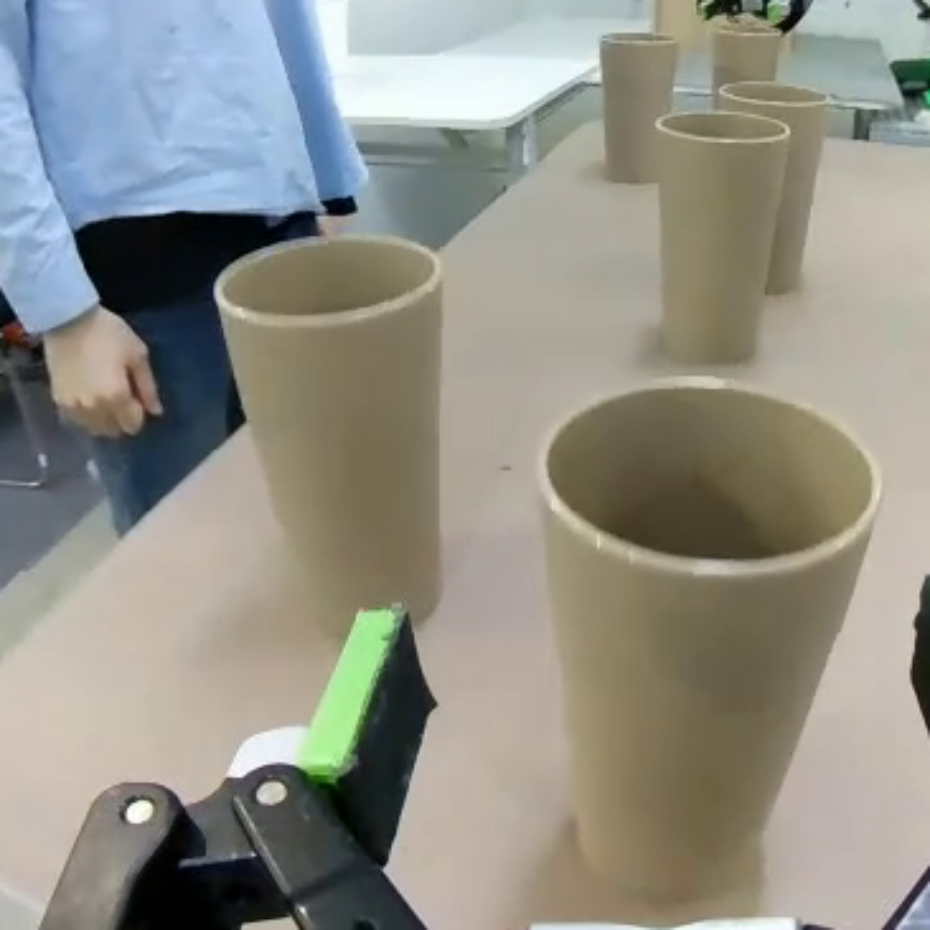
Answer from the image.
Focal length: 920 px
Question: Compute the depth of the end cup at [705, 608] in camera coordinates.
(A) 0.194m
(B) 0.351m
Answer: (A)

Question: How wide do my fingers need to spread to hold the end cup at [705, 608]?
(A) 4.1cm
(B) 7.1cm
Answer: (B)

